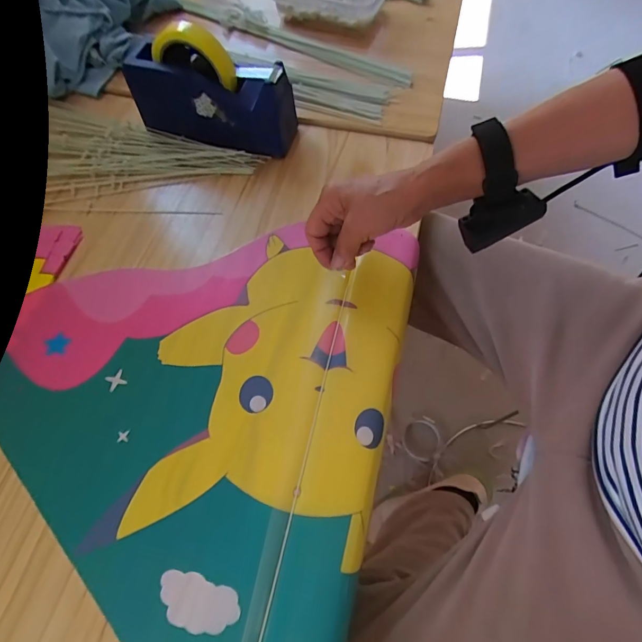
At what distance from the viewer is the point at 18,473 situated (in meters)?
0.379

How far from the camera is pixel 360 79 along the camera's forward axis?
0.592 m

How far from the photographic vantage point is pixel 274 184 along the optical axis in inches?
20.85

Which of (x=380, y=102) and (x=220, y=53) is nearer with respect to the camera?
(x=220, y=53)

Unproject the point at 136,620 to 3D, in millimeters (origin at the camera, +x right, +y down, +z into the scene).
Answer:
(-150, 244, 327)

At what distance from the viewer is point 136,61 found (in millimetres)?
491

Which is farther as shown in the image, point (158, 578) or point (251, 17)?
point (251, 17)

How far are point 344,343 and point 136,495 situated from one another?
0.801ft

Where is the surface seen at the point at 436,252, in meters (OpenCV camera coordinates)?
(0.139, -0.082, 0.487)

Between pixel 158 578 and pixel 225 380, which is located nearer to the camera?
pixel 158 578

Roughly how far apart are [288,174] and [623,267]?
0.921 metres

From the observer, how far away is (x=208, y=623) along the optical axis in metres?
0.324

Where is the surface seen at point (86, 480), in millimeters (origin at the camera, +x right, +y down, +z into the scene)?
(-218, 148, 374)

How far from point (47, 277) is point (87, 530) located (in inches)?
11.10

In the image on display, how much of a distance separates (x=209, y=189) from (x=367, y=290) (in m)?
0.249

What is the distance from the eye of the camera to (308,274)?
0.462 m

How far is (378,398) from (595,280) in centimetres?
26.8

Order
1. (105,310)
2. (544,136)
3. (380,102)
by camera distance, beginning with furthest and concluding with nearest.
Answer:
(380,102)
(105,310)
(544,136)

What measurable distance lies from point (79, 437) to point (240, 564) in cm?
19.6

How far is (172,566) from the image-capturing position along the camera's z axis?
0.346m

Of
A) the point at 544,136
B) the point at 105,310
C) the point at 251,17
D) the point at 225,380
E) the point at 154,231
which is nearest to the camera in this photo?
the point at 544,136

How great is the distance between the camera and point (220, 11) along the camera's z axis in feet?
2.204

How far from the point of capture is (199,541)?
1.159 feet
